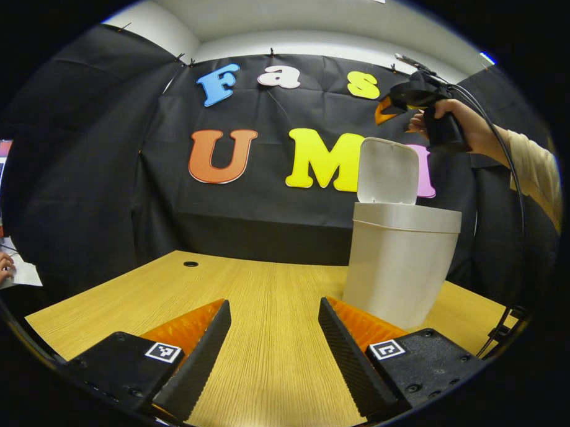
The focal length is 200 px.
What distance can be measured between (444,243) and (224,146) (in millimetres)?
825

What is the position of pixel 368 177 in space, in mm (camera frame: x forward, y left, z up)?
(427, -196, 96)

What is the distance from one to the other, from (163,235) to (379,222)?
82.0 cm

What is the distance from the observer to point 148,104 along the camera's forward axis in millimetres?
667

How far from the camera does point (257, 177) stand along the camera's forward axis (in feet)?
2.49

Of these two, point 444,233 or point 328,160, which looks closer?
point 444,233

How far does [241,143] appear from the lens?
76.9cm

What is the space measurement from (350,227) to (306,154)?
1.228 feet

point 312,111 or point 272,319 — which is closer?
point 272,319

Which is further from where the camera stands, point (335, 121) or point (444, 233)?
point (335, 121)

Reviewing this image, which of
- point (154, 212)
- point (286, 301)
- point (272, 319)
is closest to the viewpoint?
point (272, 319)

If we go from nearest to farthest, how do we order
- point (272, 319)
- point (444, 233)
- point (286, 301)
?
point (444, 233) < point (272, 319) < point (286, 301)

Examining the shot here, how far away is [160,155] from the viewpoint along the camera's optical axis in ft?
2.39

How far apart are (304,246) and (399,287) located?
491mm

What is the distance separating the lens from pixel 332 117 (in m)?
0.79

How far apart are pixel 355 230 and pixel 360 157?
194mm

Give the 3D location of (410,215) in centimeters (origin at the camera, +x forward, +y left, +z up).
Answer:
(25.2, -18.7, -0.2)

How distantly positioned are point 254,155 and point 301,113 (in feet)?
1.04

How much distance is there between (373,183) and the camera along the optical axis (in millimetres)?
428

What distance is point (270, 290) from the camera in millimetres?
475

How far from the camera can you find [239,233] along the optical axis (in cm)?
74.0

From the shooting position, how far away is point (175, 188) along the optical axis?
735 mm

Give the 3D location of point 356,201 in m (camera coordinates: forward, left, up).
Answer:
(0.760, -0.290, 0.056)
